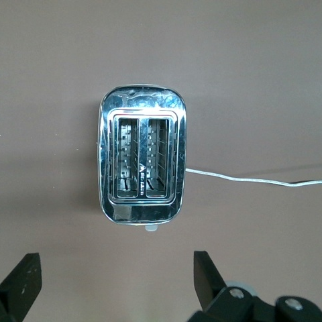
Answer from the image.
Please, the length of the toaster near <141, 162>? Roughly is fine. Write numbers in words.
twenty-four centimetres

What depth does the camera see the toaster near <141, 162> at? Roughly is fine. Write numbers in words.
forty-five centimetres

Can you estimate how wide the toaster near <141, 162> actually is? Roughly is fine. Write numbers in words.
fifteen centimetres

